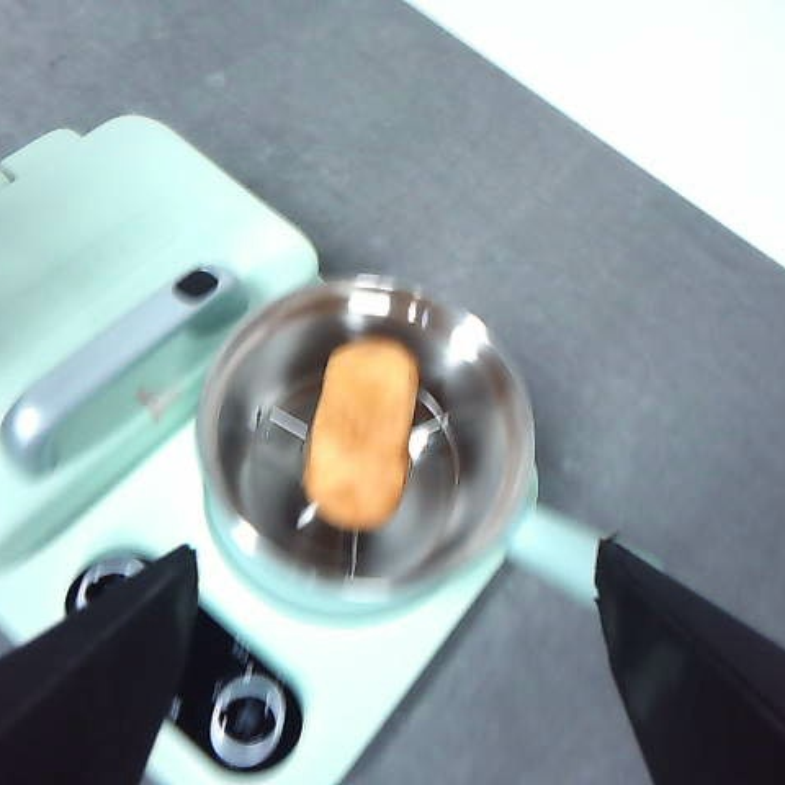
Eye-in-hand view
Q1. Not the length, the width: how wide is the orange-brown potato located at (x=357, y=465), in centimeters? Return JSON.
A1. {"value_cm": 4.4}

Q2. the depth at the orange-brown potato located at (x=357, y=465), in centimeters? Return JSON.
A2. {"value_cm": 33.2}

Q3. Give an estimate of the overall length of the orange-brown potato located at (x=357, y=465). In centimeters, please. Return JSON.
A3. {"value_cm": 9.4}

